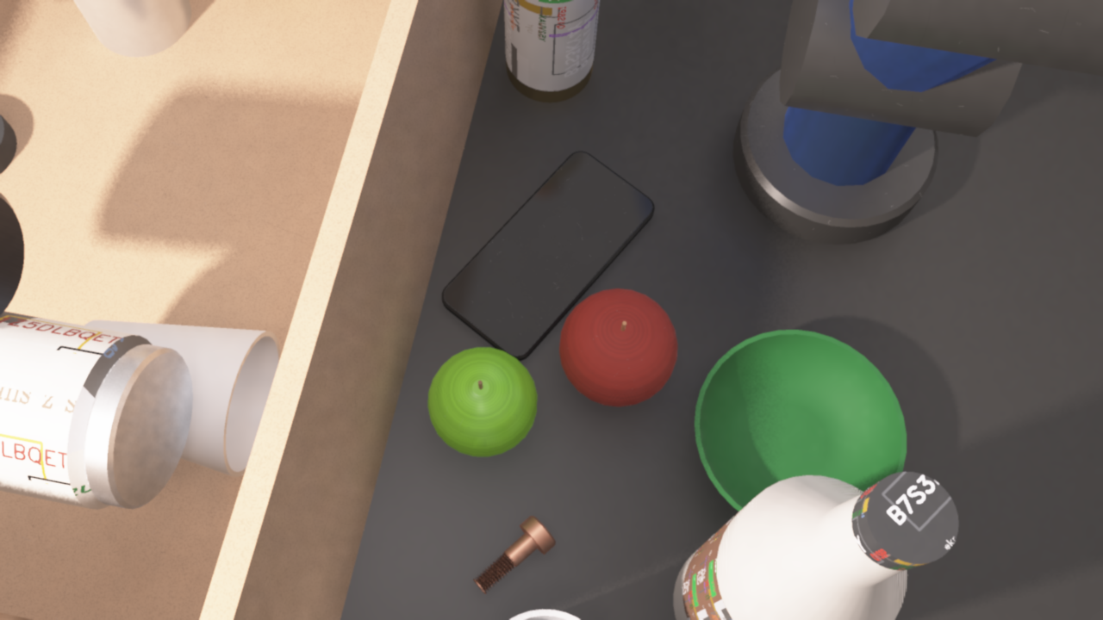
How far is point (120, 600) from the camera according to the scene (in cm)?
60.8

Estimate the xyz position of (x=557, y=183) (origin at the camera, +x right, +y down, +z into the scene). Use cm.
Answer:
(0.4, -8.6, 70.7)

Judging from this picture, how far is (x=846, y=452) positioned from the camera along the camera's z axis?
25.48 inches

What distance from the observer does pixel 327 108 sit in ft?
2.396

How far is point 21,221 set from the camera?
2.275ft

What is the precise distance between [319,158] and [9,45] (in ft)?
0.804

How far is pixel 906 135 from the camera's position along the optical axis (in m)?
0.636

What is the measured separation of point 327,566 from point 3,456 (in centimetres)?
16.6

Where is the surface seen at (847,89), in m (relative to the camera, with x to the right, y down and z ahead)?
(0.162, -0.120, 0.566)

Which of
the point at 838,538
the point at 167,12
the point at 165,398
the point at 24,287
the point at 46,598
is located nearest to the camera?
the point at 838,538

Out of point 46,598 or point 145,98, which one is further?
point 145,98

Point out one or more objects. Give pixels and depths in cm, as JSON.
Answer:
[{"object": "phone", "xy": [547, 255], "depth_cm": 68.8}, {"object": "bowl", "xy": [796, 416], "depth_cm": 65.7}]

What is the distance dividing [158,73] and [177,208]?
4.34 inches

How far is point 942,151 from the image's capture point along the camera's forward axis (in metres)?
0.733

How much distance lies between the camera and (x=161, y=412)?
1.734 ft

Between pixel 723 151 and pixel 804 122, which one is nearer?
pixel 804 122

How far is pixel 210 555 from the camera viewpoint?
2.028 feet

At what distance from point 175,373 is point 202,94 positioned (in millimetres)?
274
